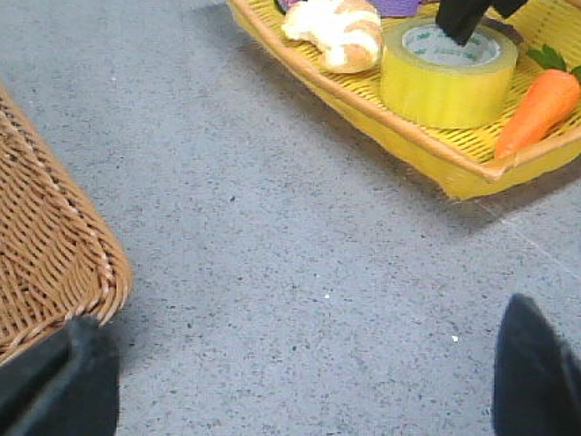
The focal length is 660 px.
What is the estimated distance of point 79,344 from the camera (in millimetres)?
99

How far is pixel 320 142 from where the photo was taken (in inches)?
20.86

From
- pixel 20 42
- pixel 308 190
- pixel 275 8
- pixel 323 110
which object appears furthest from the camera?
pixel 275 8

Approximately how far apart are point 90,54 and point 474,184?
1.215 ft

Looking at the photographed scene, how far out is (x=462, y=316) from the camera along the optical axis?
1.315 feet

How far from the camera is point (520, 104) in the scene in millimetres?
525

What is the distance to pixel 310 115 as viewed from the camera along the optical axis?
55.9 cm

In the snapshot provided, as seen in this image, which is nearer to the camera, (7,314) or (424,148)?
(7,314)

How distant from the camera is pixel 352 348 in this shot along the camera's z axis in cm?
37.9

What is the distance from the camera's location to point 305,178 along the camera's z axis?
49.5 centimetres

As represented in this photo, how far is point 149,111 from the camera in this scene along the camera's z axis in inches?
21.66

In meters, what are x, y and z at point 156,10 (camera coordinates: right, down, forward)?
(-0.137, -0.213, 0.692)

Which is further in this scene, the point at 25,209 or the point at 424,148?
the point at 424,148

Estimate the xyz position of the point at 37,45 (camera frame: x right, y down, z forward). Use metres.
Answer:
(-0.230, -0.157, 0.621)

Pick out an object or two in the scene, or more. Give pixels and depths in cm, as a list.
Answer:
- tape (448, 73): 50.8 cm
- yellow basket (458, 175): 44.2 cm
- carrot (536, 114): 50.8 cm
- bread roll (336, 34): 57.9 cm

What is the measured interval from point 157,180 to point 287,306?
14.9 centimetres

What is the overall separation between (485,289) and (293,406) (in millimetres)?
152

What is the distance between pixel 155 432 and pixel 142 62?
37.5 centimetres
